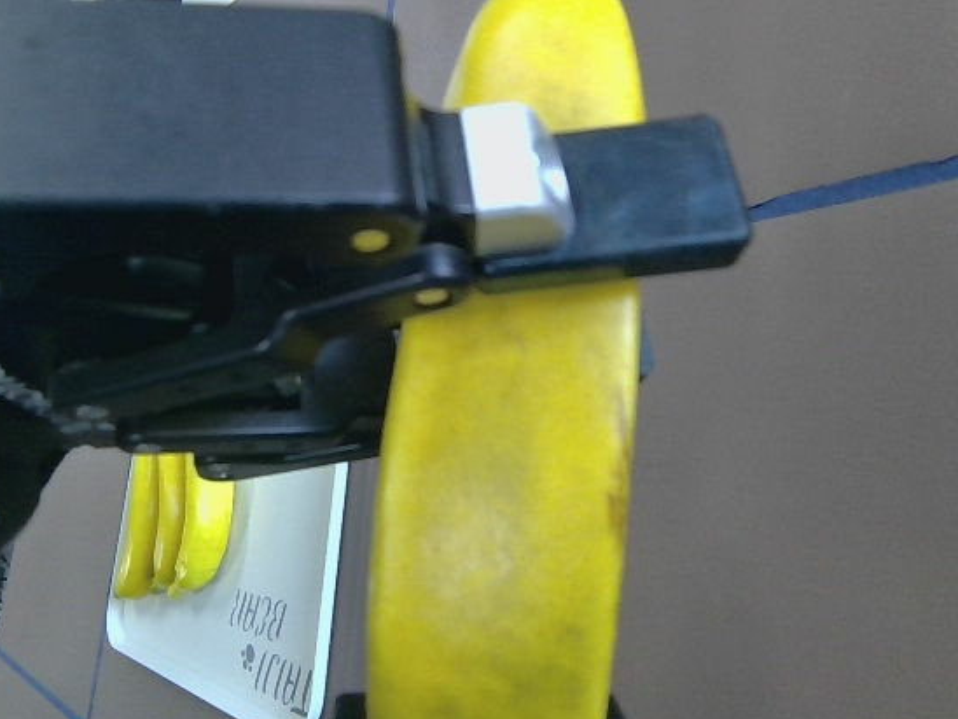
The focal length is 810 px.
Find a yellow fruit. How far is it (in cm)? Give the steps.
Pixel: (210, 499)
Opposite edges: (184, 526), (229, 531)
Size in the image = sqrt((229 - 184)^2 + (531 - 526)^2) = 45 px
Real size ≈ 3.6 cm
Depth = focal length * real size / size in the image = 810 * 3.6 / 45 = 64.8 cm
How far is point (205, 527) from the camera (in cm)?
65.3
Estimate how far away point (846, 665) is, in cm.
29.4
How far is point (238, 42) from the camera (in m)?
0.103
